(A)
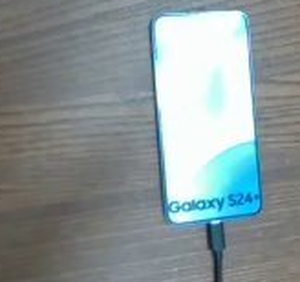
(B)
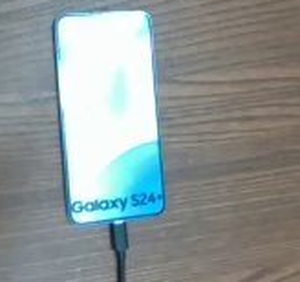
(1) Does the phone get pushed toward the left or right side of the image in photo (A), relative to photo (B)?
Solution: Right.
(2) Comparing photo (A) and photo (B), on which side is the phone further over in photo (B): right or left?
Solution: Left.
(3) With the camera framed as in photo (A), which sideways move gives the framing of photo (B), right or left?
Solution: Right.
